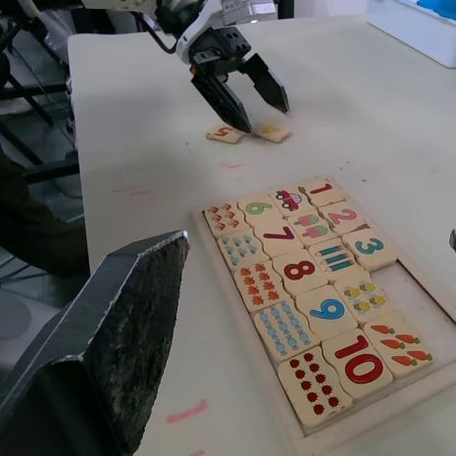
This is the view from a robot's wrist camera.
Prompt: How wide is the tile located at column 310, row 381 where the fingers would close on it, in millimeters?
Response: Approximately 28 millimeters.

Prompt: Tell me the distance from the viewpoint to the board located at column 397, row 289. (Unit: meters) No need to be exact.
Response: I'd say 0.25 meters.

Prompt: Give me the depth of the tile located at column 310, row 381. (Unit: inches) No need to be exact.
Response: I'd estimate 8 inches.

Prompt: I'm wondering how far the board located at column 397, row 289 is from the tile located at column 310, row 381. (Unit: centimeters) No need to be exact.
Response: Approximately 9 centimeters.

